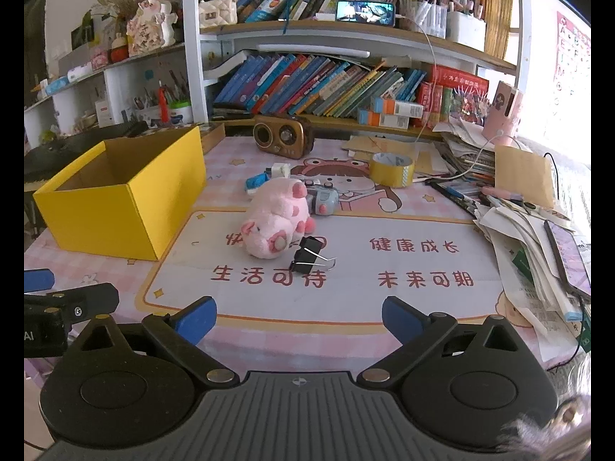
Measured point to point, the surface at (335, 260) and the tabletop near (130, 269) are 27.4 centimetres apart.
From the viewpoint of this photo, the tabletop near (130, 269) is 30.5 centimetres away.
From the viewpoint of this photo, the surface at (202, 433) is 3.7 centimetres away.
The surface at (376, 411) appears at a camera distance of 4.4 centimetres.
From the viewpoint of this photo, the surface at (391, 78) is 62.6 centimetres away.
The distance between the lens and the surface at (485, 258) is 31.9 centimetres.
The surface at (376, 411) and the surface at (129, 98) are 116.6 centimetres apart.
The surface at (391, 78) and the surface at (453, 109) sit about 20.1 centimetres from each other.
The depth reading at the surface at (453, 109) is 60.1 centimetres.
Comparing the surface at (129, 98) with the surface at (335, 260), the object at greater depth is the surface at (129, 98).
